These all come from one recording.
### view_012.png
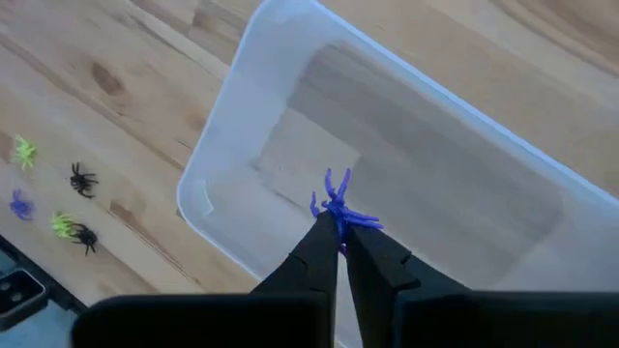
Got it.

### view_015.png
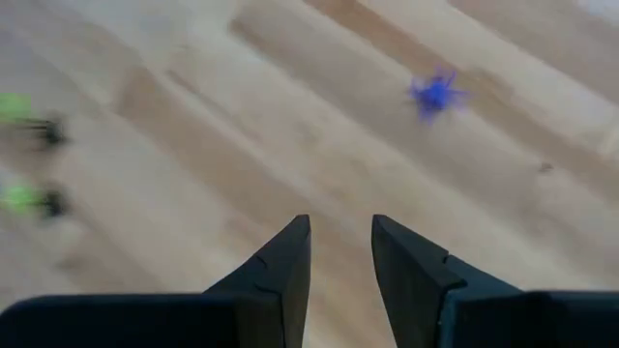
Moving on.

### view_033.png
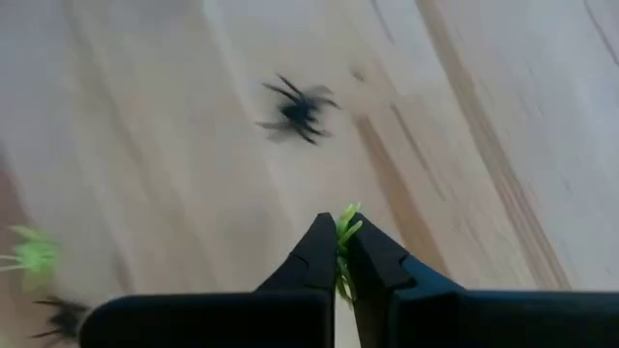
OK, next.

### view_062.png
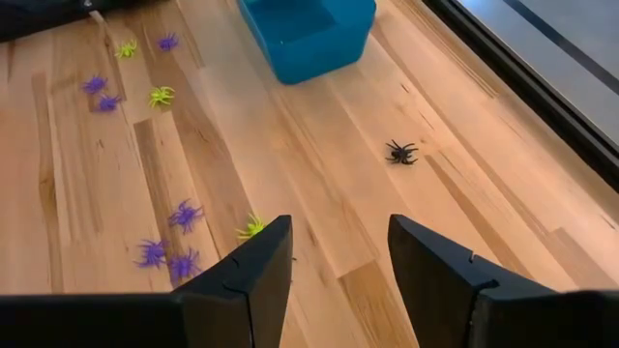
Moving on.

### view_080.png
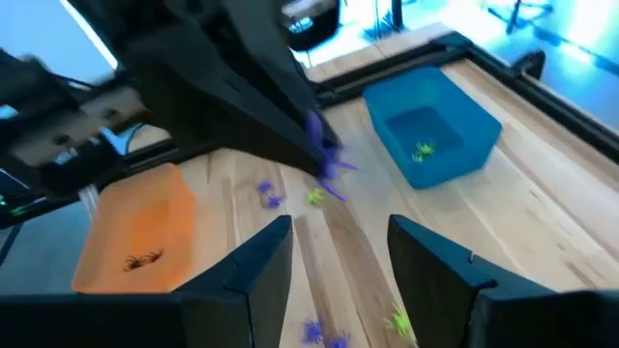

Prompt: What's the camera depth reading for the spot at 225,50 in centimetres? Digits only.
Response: 14.6

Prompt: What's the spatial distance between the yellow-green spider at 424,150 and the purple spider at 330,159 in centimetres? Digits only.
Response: 39.3

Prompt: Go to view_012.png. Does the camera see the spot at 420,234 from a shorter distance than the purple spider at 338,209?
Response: No

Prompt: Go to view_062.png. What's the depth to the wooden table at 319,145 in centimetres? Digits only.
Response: 33.3

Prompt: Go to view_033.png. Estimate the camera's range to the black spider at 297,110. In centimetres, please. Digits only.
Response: 14.1

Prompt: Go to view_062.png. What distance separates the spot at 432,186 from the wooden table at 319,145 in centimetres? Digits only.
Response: 12.1

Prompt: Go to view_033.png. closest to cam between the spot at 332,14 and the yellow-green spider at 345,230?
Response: yellow-green spider at 345,230

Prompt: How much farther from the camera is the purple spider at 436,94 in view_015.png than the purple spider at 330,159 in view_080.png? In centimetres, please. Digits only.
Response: 6.7

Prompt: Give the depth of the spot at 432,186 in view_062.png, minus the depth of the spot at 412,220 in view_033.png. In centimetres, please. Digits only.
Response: 17.2

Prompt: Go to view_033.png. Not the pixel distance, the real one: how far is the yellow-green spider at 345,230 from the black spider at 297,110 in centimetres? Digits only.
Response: 6.9

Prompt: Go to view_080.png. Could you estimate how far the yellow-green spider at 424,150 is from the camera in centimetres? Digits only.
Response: 47.7

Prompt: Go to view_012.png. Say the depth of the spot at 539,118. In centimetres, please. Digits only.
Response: 16.2

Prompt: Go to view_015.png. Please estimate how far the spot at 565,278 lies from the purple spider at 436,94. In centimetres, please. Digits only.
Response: 13.0

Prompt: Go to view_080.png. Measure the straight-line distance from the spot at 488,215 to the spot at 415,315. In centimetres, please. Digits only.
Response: 35.2

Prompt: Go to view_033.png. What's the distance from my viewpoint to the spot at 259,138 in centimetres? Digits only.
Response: 14.5

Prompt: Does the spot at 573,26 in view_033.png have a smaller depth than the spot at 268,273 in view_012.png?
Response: Yes

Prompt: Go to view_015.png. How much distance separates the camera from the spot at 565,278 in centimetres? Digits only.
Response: 17.8

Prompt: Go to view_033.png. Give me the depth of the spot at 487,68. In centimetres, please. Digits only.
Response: 12.8

